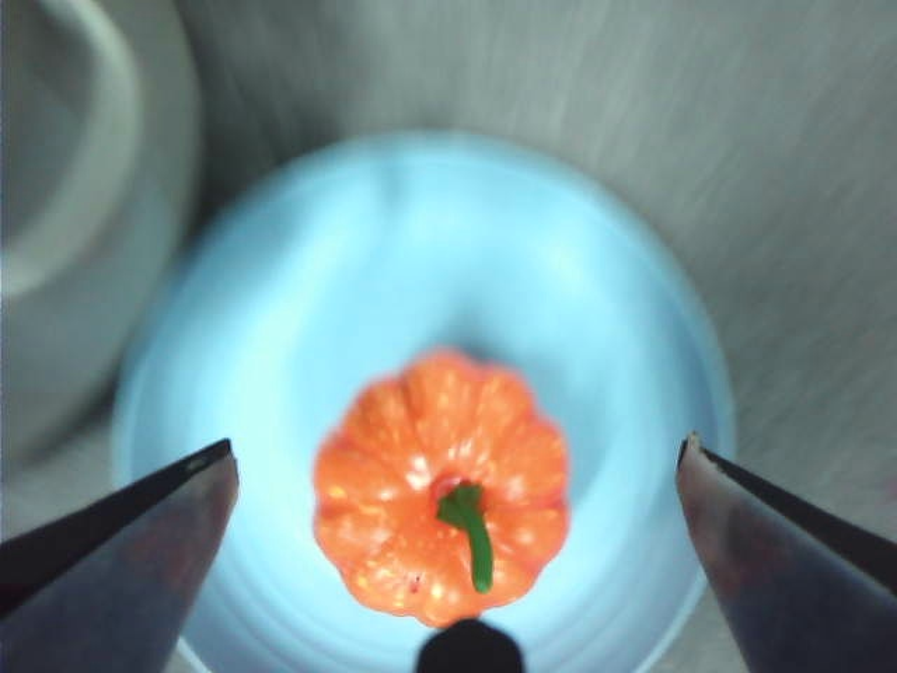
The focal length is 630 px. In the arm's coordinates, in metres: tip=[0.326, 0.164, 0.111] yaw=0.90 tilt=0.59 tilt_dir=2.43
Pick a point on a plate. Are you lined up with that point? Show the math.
Plate: pixel (421, 254)
Where the gripper would land: (453, 460)
Offset right in the picture ≈ -0.012 m
Offset up in the picture ≈ 0.078 m
Picture right, in the arm's axes = (cos(yaw), sin(yaw)) = (cos(0.90), sin(0.90)) = (0.622, 0.783)
Picture up, in the arm's axes = (-sin(yaw), cos(yaw)) = (-0.783, 0.622)
Move = offset right × picture right + offset up × picture up = -0.012 × (0.622, 0.783) + 0.078 × (-0.783, 0.622) = (-0.069, 0.039) m
Target = tip + move = (0.326, 0.164) + (-0.069, 0.039) = (0.257, 0.203) m
Length of the move = √((-0.069)² + 0.039²) = 0.079 m
Lined up (within 0.02 m)? 0.079 ≥ 0.02, so no
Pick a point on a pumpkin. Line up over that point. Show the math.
Pumpkin: pixel (442, 483)
Where the gripper would land: (453, 460)
Offset right in the picture ≈ -0.003 m
Offset up in the picture ≈ -0.005 m
Picture right, in the arm's axes = (cos(yaw), sin(yaw)) = (cos(0.90), sin(0.90)) = (0.622, 0.783)
Picture up, in the arm's axes = (-sin(yaw), cos(yaw)) = (-0.783, 0.622)
Move = offset right × picture right + offset up × picture up = -0.003 × (0.622, 0.783) + (-0.005) × (-0.783, 0.622) = (0.002, -0.005) m
Target = tip + move = (0.326, 0.164) + (0.002, -0.005) = (0.328, 0.159) m
Length of the move = √(0.002² + (-0.005)²) = 0.005 m
Already lined up (within 0.02 m)? 0.005 < 0.02, so yes
